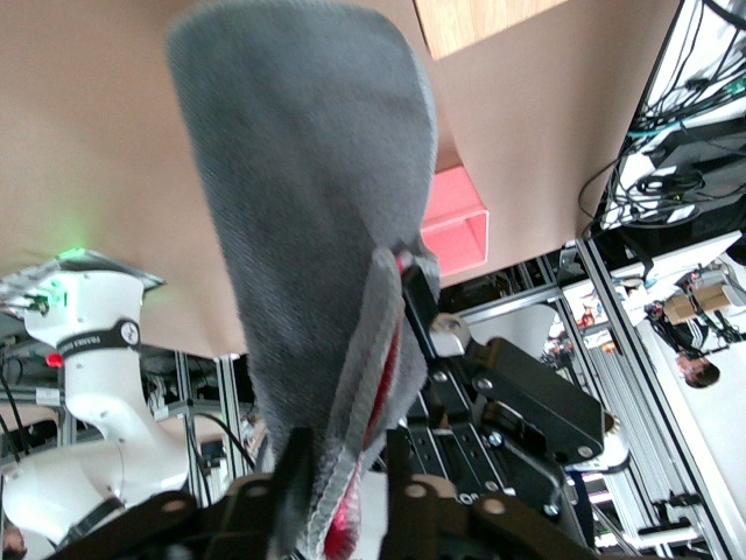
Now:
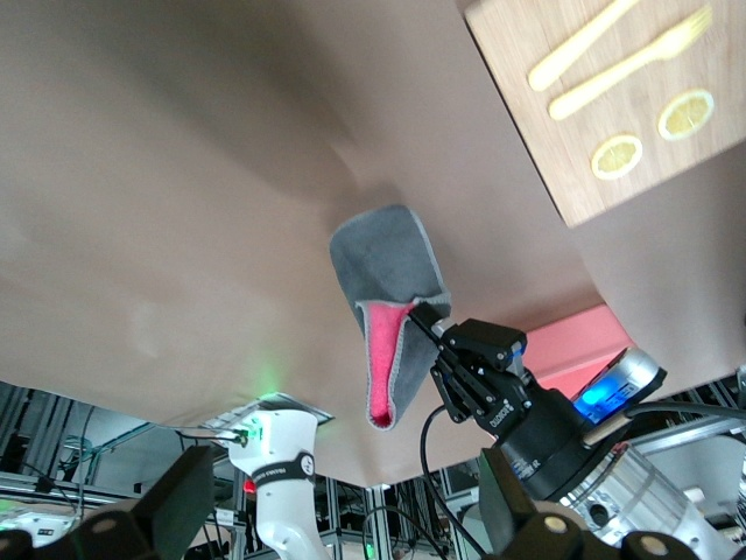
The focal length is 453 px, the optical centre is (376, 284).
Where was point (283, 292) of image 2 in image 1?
[63, 104]
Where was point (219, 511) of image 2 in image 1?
[40, 391]
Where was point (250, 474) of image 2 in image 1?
[54, 345]
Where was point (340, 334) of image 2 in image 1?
[159, 176]
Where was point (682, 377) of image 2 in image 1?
[518, 250]
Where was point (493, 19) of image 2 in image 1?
out of view
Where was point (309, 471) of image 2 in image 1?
[132, 340]
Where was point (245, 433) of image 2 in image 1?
[43, 299]
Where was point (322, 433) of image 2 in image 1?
[151, 300]
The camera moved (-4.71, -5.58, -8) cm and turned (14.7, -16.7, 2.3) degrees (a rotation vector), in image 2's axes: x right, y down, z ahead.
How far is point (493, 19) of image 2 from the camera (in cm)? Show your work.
Match in image 1: out of view, so can't triangulate
Estimated depth ≈ 41.4 cm
